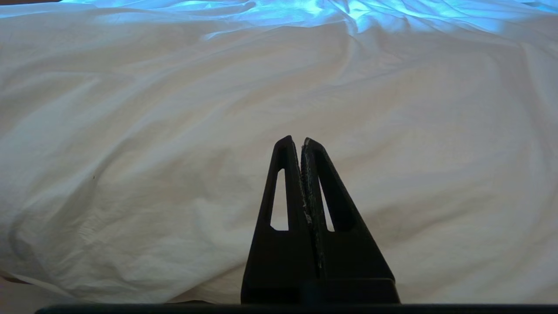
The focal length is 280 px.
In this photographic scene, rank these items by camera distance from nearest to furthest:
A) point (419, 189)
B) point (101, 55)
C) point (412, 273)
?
point (412, 273), point (419, 189), point (101, 55)

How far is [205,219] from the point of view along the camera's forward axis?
27.3 centimetres

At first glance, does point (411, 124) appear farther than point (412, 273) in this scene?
Yes

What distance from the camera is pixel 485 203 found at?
0.889ft

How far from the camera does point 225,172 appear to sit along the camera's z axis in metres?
0.28

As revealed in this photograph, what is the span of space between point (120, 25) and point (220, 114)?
275 mm

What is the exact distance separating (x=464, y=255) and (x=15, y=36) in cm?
57.3

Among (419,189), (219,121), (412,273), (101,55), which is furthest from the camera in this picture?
(101,55)

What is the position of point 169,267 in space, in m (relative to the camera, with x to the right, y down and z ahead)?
(-0.110, 0.109, 0.281)

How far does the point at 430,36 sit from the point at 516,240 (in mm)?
360

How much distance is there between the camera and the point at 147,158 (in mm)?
293

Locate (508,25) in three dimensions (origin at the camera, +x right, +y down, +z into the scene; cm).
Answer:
(45.1, -26.3, 55.0)

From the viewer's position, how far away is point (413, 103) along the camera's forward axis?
13.19 inches

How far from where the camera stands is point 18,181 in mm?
282

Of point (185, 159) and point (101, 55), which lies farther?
point (101, 55)

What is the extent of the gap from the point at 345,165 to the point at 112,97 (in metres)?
0.29

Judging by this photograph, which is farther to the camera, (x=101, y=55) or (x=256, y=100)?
(x=101, y=55)

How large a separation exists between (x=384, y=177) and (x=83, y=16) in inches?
19.96

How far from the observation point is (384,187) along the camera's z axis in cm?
27.6

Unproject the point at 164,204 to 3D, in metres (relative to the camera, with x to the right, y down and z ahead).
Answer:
(-0.117, 0.046, 0.285)

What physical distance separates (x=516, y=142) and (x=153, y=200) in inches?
15.62

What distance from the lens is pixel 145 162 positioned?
29.1 centimetres

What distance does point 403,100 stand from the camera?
0.34 metres
